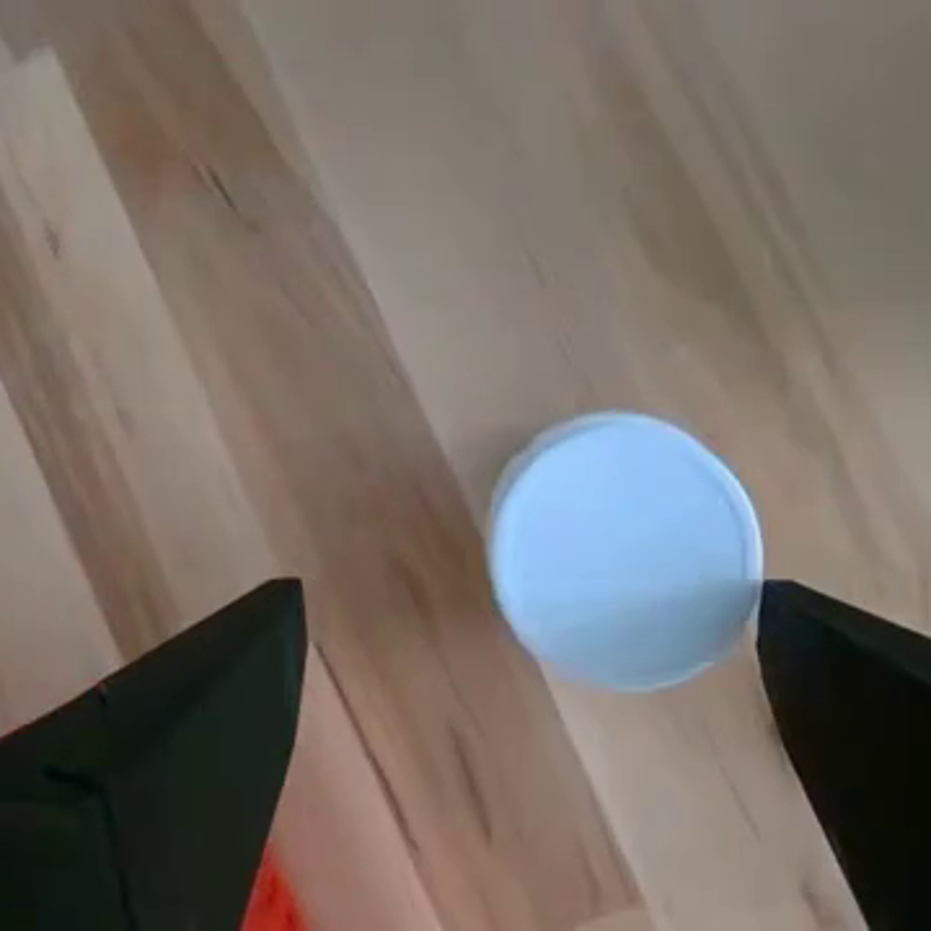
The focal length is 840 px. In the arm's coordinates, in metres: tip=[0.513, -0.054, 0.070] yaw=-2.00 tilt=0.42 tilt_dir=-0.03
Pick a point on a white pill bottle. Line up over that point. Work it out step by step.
White pill bottle: pixel (624, 552)
Where the gripper would land: (543, 610)
Gap right in the image ≈ 0.011 m
Gap up in the image ≈ 0.007 m
Image right, in the arm's axes = (cos(yaw), sin(yaw)) = (cos(-2.00), sin(-2.00)) = (-0.416, -0.909)
Image up, in the arm's axes = (-sin(yaw), cos(yaw)) = (0.909, -0.416)
Move = gap right × image right + gap up × image up = 0.011 × (-0.416, -0.909) + 0.007 × (0.909, -0.416) = (0.002, -0.013) m
Goal = tip + move = (0.513, -0.054) + (0.002, -0.013) = (0.515, -0.067) m
Length of the move = √(0.002² + (-0.013)²) = 0.013 m
Already lined up (within 0.02 m)? 0.013 < 0.02, so yes
